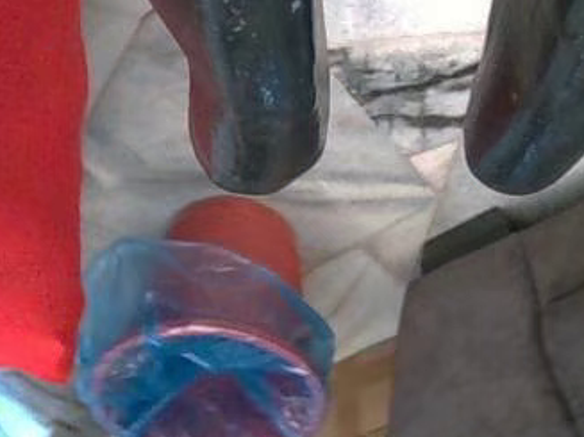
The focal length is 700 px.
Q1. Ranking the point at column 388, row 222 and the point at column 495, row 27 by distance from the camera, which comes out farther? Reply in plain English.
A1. It would be the point at column 388, row 222.

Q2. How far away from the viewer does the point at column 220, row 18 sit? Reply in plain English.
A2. About 6.2 centimetres.

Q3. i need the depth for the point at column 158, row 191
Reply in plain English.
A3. About 96.4 centimetres.

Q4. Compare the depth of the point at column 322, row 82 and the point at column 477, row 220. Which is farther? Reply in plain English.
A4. The point at column 477, row 220 is the more distant one.

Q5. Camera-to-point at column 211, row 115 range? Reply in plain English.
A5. Maybe 8.1 centimetres.

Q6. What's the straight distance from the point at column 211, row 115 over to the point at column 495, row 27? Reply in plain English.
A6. 3.9 centimetres

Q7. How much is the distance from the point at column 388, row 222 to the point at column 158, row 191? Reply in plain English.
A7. It comes to 31.7 centimetres.

